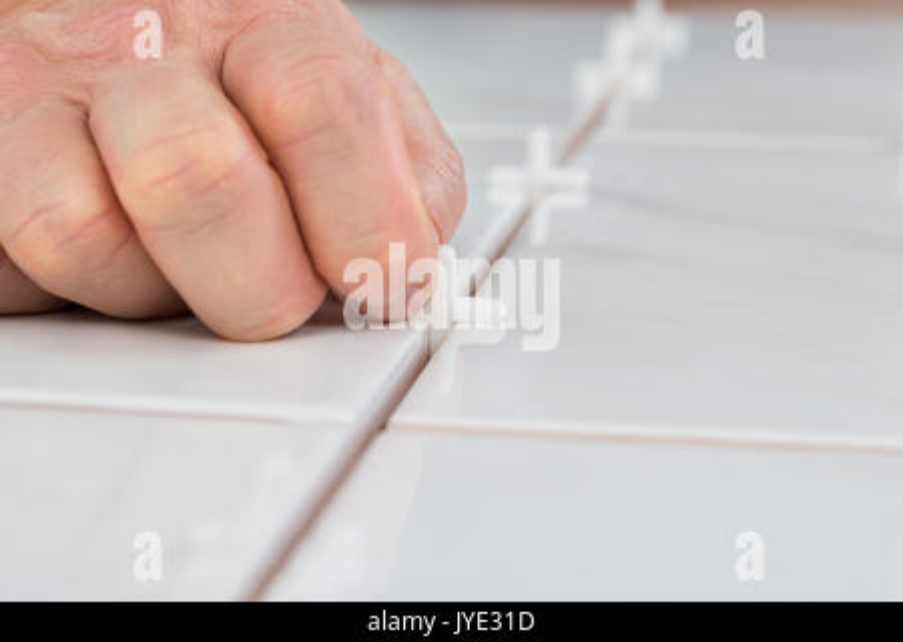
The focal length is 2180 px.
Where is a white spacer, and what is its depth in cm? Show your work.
Position in the image: (458, 307)
Edges: (440, 247), (486, 342)
Apparent size = sqrt((486 - 440)^2 + (342 - 247)^2) = 106 px
True size ≈ 1.6 cm
Depth = focal length * true size / apparent size = 2180 * 1.6 / 106 = 32.9 cm
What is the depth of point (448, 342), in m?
0.322
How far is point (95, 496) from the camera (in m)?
0.257
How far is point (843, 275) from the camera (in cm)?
36.9
